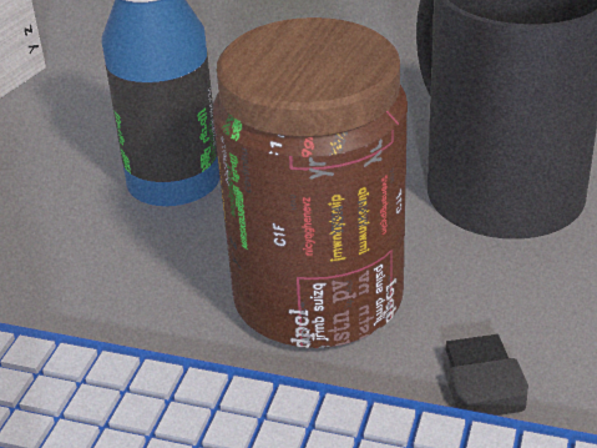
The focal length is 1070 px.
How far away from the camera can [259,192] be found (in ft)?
1.344

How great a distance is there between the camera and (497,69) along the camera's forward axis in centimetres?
46.0

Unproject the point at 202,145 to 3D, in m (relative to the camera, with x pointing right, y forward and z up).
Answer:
(-0.048, 0.535, 0.039)

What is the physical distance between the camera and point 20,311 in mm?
487

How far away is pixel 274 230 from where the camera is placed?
16.43 inches

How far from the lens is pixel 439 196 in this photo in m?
0.526

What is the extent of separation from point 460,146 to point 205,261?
13.1 centimetres

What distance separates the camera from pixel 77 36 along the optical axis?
2.289 feet

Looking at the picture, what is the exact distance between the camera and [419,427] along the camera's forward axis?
0.400 m

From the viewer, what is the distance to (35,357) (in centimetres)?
43.9

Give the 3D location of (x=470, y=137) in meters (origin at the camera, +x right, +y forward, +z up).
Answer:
(0.078, 0.488, 0.039)
